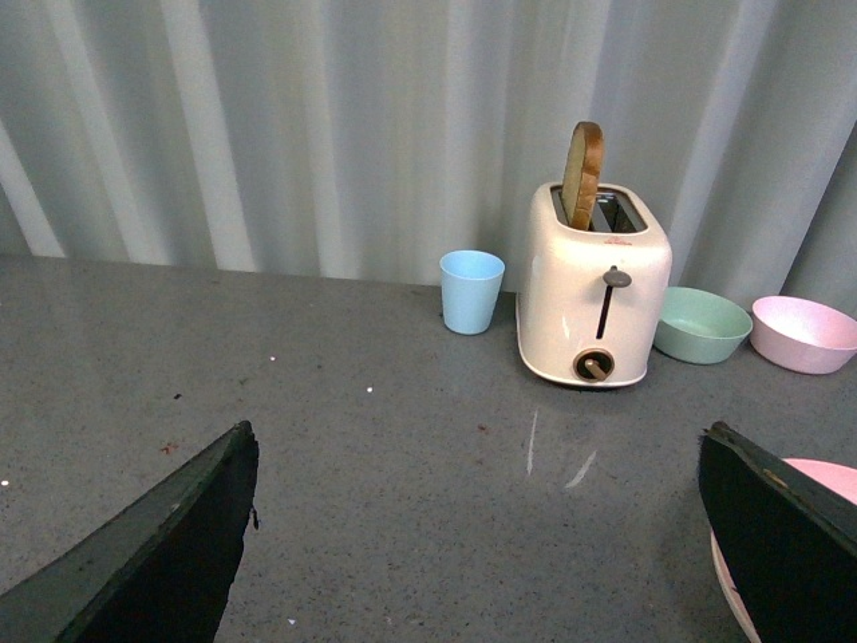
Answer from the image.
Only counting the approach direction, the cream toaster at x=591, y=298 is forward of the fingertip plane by 36.7 cm.
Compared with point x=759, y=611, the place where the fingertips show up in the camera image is higher.
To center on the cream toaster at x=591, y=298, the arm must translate right.
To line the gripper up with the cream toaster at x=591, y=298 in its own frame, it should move 14.3 cm to the right and 15.4 cm down.
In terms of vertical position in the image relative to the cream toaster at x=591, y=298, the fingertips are further down.
